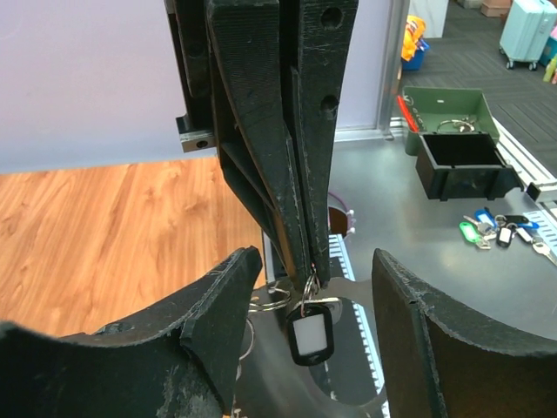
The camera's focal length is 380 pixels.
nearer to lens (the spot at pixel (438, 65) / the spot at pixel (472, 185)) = the spot at pixel (472, 185)
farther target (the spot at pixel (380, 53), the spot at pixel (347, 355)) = the spot at pixel (380, 53)
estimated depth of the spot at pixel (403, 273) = 11.2 cm
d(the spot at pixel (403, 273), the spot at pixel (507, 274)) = 54.5 cm
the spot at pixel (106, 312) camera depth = 54.8 cm
